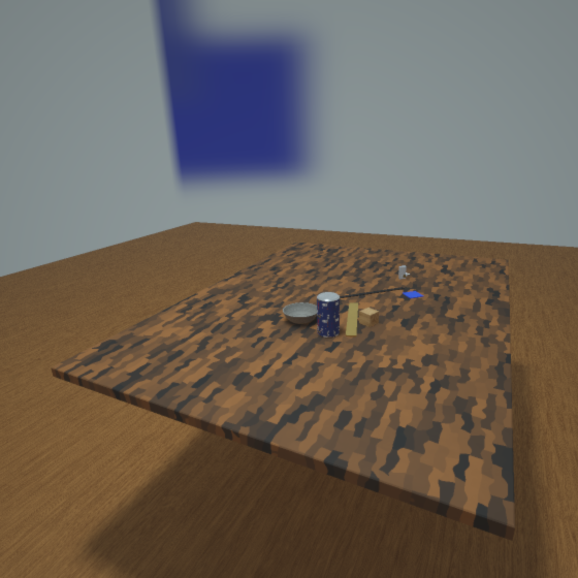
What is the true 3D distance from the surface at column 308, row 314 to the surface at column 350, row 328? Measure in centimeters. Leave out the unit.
16.4
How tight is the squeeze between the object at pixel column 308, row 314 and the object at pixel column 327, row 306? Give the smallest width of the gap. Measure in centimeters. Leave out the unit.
3.5
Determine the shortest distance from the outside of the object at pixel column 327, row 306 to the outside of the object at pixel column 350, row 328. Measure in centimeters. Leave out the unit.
1.8
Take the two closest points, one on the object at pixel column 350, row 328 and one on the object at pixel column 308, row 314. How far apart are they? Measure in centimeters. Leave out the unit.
9.5
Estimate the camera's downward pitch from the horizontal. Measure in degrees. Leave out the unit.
20
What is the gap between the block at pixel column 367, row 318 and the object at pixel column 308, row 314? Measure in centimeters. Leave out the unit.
12.6
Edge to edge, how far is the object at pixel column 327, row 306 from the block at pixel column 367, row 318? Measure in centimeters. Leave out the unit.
8.7
